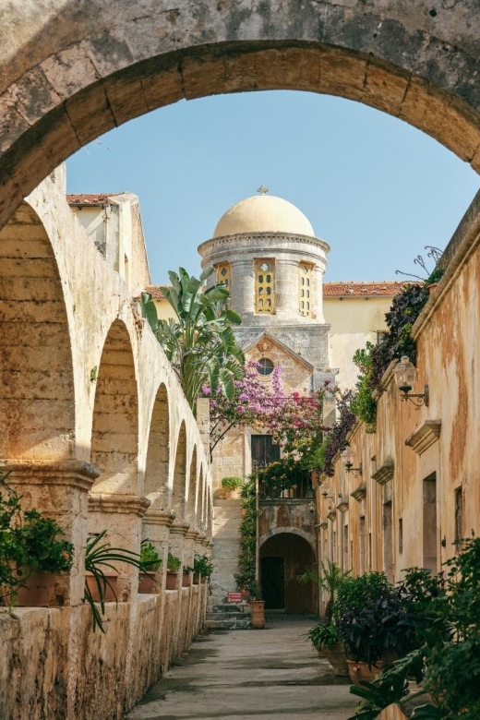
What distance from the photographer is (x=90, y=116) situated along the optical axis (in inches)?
208

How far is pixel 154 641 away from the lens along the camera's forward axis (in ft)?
47.0

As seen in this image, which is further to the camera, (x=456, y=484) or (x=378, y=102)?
(x=456, y=484)

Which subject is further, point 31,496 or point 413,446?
point 413,446

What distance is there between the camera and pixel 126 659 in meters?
11.4

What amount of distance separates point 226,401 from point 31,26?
32.6 meters

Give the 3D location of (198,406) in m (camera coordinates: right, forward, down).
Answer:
(-1.20, 31.66, 1.36)

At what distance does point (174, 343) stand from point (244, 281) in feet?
52.6

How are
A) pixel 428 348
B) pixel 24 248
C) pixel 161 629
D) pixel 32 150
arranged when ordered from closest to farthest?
pixel 32 150, pixel 24 248, pixel 428 348, pixel 161 629

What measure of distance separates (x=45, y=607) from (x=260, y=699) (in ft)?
15.7

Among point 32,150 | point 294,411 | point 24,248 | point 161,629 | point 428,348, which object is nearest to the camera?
point 32,150

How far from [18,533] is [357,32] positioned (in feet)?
15.2

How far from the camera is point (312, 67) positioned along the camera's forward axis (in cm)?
527

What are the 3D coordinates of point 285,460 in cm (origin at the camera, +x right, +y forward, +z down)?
(152, 3612, 333)

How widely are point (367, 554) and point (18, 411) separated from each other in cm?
917

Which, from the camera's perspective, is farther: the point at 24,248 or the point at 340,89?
the point at 24,248

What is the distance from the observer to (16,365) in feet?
27.3

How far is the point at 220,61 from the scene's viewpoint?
523 cm

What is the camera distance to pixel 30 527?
8.14 meters

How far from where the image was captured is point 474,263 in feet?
26.7

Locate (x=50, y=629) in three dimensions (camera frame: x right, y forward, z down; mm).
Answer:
(-1384, 7934, 1964)

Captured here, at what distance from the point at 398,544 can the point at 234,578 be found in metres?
20.8

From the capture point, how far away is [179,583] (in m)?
18.3
